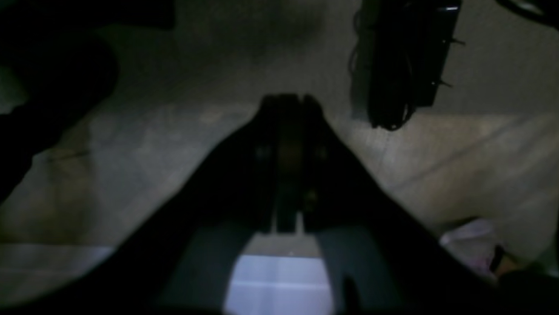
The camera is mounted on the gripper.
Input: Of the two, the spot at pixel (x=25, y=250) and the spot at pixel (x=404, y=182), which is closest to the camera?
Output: the spot at pixel (x=404, y=182)
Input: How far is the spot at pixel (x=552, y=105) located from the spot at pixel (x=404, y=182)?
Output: 28.5 cm
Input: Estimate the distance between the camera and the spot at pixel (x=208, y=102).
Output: 59.1 cm
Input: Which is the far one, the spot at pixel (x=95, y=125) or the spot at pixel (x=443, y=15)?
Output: the spot at pixel (x=95, y=125)
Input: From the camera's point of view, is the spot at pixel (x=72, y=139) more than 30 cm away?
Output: yes
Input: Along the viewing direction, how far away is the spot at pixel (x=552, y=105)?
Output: 55.0 cm
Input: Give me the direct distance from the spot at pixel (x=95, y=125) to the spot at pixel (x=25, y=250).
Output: 42.7 cm
